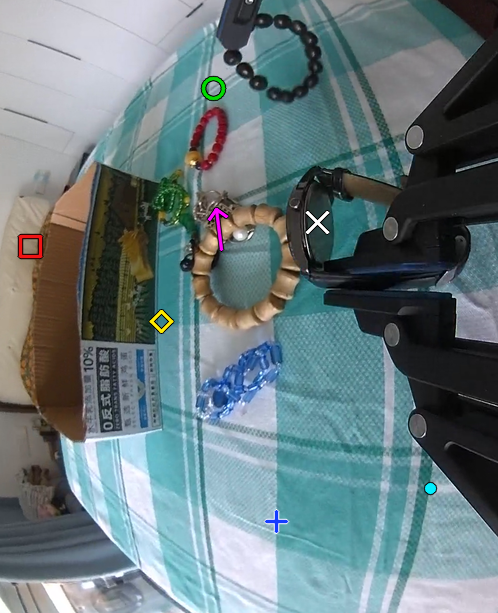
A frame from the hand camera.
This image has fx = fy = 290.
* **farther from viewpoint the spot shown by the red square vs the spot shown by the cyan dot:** the spot shown by the red square
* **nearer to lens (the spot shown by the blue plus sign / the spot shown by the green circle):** the spot shown by the blue plus sign
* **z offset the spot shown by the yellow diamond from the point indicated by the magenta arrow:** 62 millimetres
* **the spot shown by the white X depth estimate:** 112 millimetres
